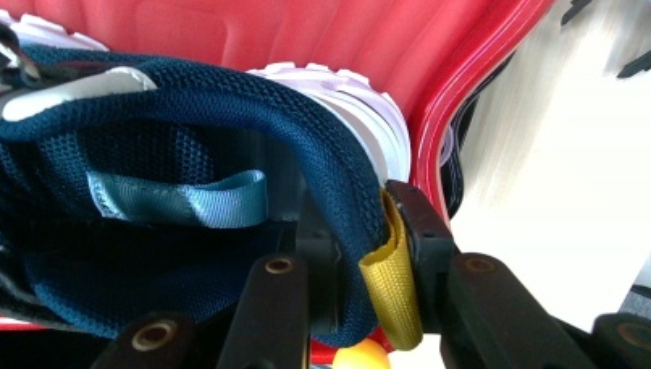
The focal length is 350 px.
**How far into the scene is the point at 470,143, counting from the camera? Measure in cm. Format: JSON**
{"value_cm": 45.3}

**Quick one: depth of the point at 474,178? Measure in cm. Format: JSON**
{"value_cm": 46.0}

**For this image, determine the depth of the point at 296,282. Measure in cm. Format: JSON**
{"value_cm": 6.5}

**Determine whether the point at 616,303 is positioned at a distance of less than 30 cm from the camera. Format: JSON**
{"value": false}

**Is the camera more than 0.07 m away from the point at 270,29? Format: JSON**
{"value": true}

